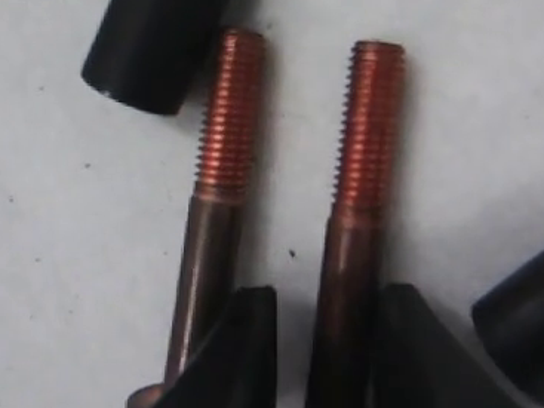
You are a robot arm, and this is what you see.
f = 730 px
Question: Let me check the distance from the surface at column 100, row 218 to the black sleeve near column 165, row 2. (in centimeters) Round it. Tell me briefly.
Answer: About 5 centimetres.

Question: Could you work out the distance between the surface at column 378, row 303 and the copper bolt near column 347, row 249? (in centimeters) Round it. Tell me briefly.
Answer: ~1 centimetre

Question: How far is the copper bolt near column 347, row 249 from me, looking through this camera? (in centimeters) Round it. Tell me briefly.
Answer: 11 centimetres, roughly.

Question: What's the z-distance of the surface at column 100, row 218 from the camera? (in centimeters) Round it. Tell me briefly.
Answer: Roughly 14 centimetres.

Question: For this photo, is the surface at column 15, row 390 or the surface at column 522, row 313 closer to the camera? Answer in a sentence.
Answer: The closer one is the surface at column 522, row 313.

